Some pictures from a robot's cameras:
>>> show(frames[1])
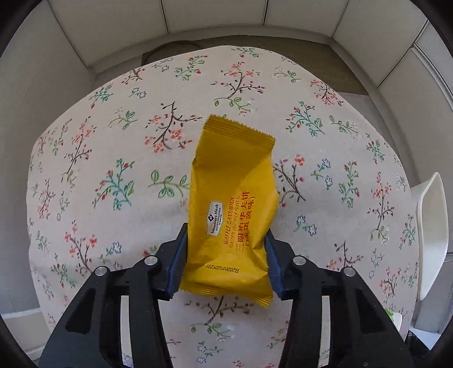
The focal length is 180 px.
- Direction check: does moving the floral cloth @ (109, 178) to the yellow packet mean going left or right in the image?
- right
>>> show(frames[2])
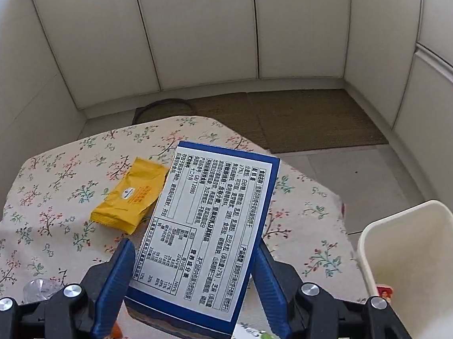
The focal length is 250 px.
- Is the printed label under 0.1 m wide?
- yes
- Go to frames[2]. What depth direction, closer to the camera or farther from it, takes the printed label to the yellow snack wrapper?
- farther
